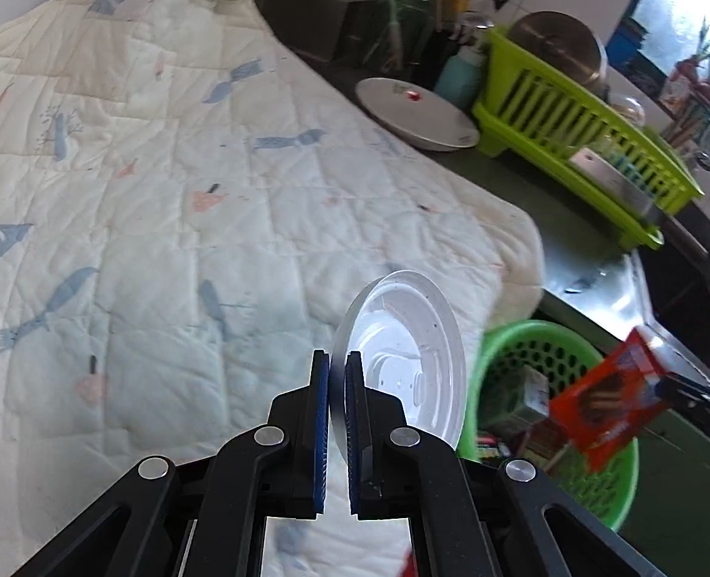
The z-distance from the camera to the white plastic lid at [405, 349] is 17 centimetres.
Between the white plastic lid at [405, 349] and pixel [161, 184], the distance is 25 centimetres.
When pixel [161, 184] and pixel [573, 165] are compared by camera distance, the farther is pixel [573, 165].
The scene depth at pixel [544, 284] is 38 centimetres.
Comparing pixel [108, 397] with pixel [547, 76], the nearer to the camera is pixel [108, 397].
Of pixel [104, 389] and pixel [249, 57], the one in front from the camera's view is pixel [104, 389].
